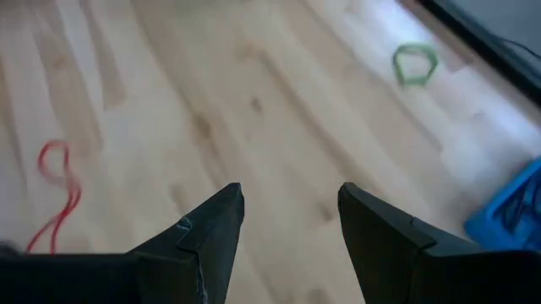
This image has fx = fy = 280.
On the wrist cam picture, the blue basket @ [487, 230] is away from where the fingers aim, vertically, by 3 inches down.
In the gripper's forward direction, the gap from the tips to the blue basket @ [487, 230] measures 3 inches.
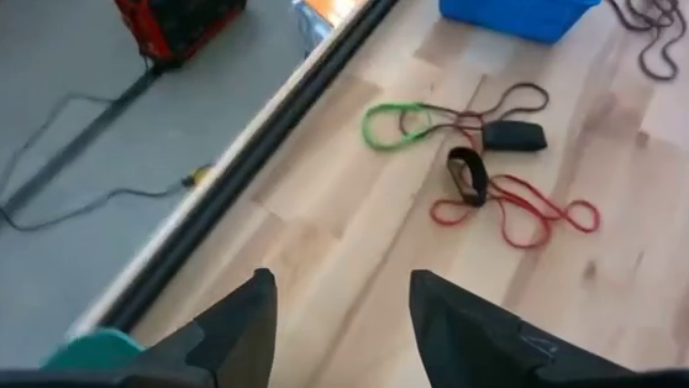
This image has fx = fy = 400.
On the wrist cam picture, the blue basket @ [531, 14] is away from where the fingers aim, vertically, by 4 inches up.
In the gripper's forward direction, the gap from the tips to the blue basket @ [531, 14] measures 13 inches.
